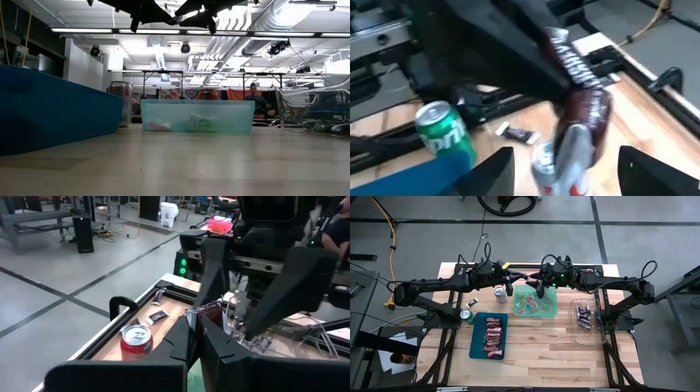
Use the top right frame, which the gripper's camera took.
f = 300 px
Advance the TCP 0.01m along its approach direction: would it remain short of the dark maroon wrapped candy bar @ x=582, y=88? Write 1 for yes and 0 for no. 1
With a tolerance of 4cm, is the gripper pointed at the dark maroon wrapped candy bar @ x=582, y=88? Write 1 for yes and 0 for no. 1
